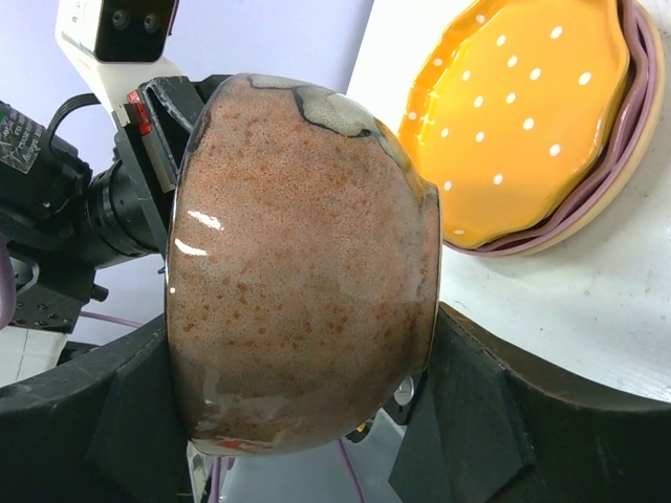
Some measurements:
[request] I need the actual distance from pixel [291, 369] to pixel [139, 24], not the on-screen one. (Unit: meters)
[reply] ~0.194 m
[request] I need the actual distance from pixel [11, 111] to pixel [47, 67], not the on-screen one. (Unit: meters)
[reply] ~0.416 m
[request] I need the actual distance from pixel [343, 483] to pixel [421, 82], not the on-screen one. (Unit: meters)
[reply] ~0.412 m
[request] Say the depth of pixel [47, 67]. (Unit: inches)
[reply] ~21.9 in
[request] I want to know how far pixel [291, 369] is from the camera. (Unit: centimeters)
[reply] ~10.4 cm
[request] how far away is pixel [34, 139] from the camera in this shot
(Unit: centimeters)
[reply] ~23.1 cm
